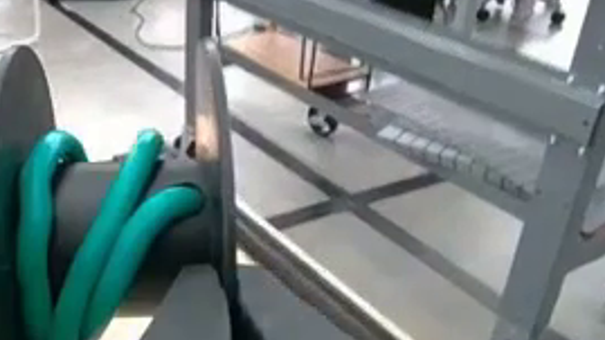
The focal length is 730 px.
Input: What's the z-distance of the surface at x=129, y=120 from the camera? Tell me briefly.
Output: That's 253 cm.
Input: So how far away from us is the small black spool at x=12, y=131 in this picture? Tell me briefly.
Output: About 12 cm from the camera.
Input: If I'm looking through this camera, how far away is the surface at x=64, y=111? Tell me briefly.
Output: Roughly 255 cm from the viewpoint.
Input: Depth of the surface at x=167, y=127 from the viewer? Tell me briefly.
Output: Roughly 252 cm from the viewpoint.
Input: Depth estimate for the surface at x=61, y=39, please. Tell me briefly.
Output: That's 321 cm.
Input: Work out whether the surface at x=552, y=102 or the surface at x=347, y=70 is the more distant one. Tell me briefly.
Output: The surface at x=347, y=70 is the more distant one.
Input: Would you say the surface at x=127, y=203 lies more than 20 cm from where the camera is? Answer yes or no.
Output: No.
